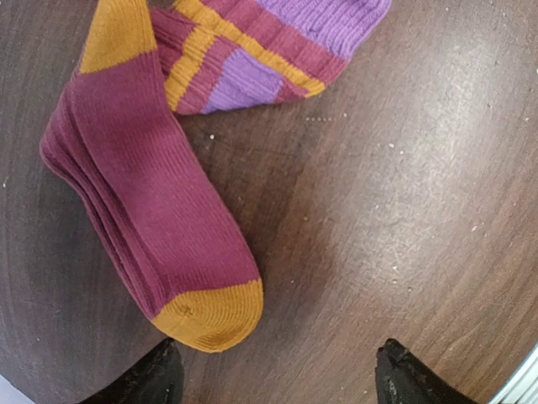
Looking at the image, how far left or right of the fingertips is the ribbed sock at <114, 140>? I need it in metres. Count right as positive.
Answer:
-0.072
What advance is still needed to bring the fingertips level with the ribbed sock at <114, 140>? I need it in metres.
Answer:
0.047
What is the vertical displacement of the ribbed sock at <114, 140> from the gripper axis in the gripper's frame? I need it in metres. Positive means up.
Answer:
+0.070
